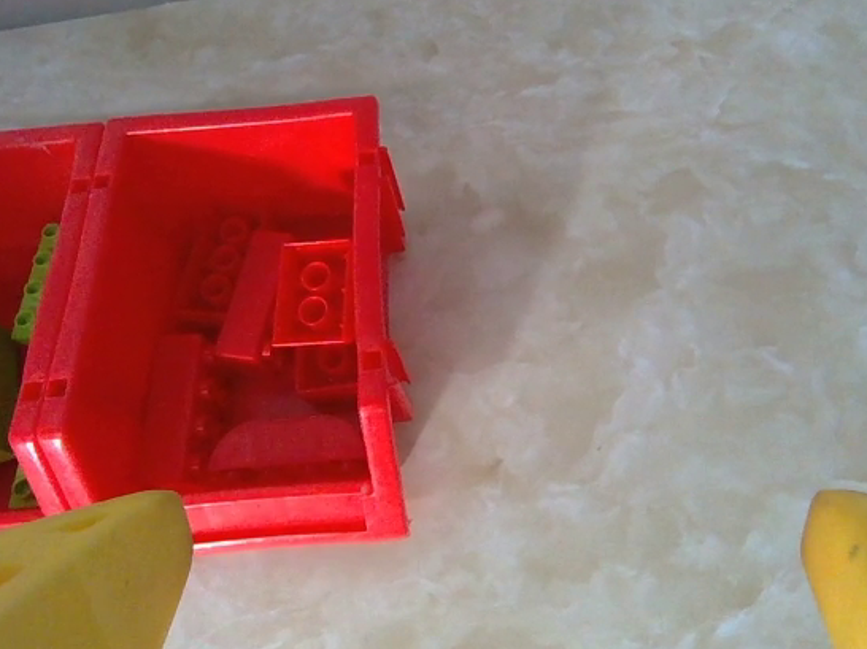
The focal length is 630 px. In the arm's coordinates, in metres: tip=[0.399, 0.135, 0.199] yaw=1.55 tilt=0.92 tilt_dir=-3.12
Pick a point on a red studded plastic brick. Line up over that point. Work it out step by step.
Red studded plastic brick: pixel (167, 387)
Where the gripper would land: (519, 573)
Error right in the image ≈ -0.148 m
Error up in the image ≈ 0.071 m
Image right, in the arm's axes = (cos(yaw), sin(yaw)) = (cos(1.55), sin(1.55)) = (0.021, 1.000)
Image up, in the arm's axes = (-sin(yaw), cos(yaw)) = (-1.000, 0.021)
Move = error right · image right + error up · image up = -0.148 · (0.021, 1.000) + 0.071 · (-1.000, 0.021) = (-0.074, -0.147) m
Goal = tip + move = (0.399, 0.135) + (-0.074, -0.147) = (0.325, -0.012) m
Length of the move = √((-0.074)² + (-0.147)²) = 0.165 m
Lined up to begin with (within 0.02 m)? 0.165 ≥ 0.02, so no
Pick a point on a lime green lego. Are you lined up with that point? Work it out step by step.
Lime green lego: pixel (2, 356)
Where the gripper would land: (519, 573)
Error right in the image ≈ -0.239 m
Error up in the image ≈ 0.092 m
Image right, in the arm's axes = (cos(yaw), sin(yaw)) = (cos(1.55), sin(1.55)) = (0.021, 1.000)
Image up, in the arm's axes = (-sin(yaw), cos(yaw)) = (-1.000, 0.021)
Move = error right · image right + error up · image up = -0.239 · (0.021, 1.000) + 0.092 · (-1.000, 0.021) = (-0.097, -0.237) m
Goal = tip + move = (0.399, 0.135) + (-0.097, -0.237) = (0.302, -0.102) m
Length of the move = √((-0.097)² + (-0.237)²) = 0.256 m
Lined up (within 0.02 m)? 0.256 ≥ 0.02, so no
